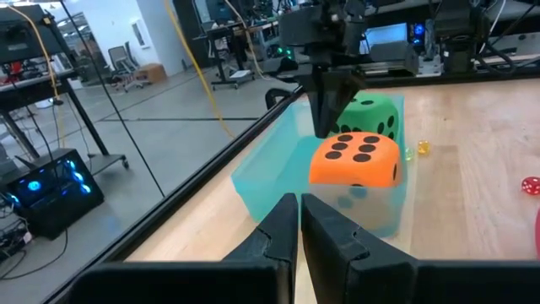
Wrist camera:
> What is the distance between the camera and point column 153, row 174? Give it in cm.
~238.2 cm.
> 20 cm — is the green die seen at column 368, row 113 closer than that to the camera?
No.
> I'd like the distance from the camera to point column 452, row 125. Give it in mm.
~445 mm.
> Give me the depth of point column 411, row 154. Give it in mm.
~398 mm.
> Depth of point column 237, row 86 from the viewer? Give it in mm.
~4388 mm.
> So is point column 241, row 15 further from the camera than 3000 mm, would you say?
Yes.
